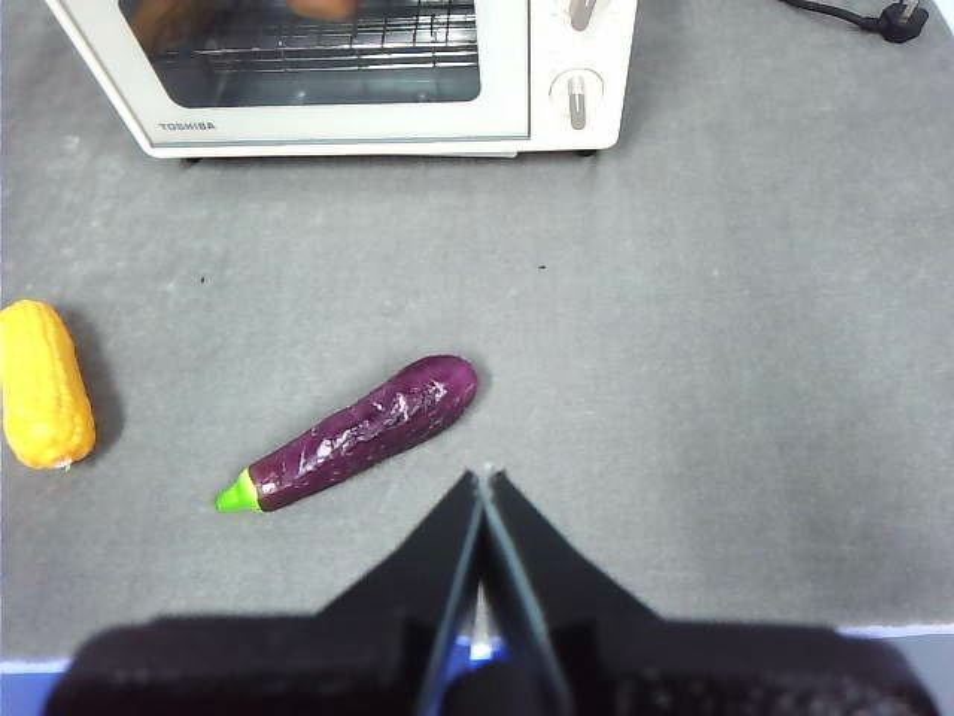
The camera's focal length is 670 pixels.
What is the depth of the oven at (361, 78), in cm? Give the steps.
Real span ≈ 35.6 cm
Edges: (97, 78), (625, 78)
Span in pixels = 625 - 97 = 528 px
Depth = focal length * real span / span in pixels = 670 * 35.6 / 528 = 45.2 cm
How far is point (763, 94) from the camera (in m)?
0.561
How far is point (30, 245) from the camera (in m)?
0.511
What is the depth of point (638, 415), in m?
0.423
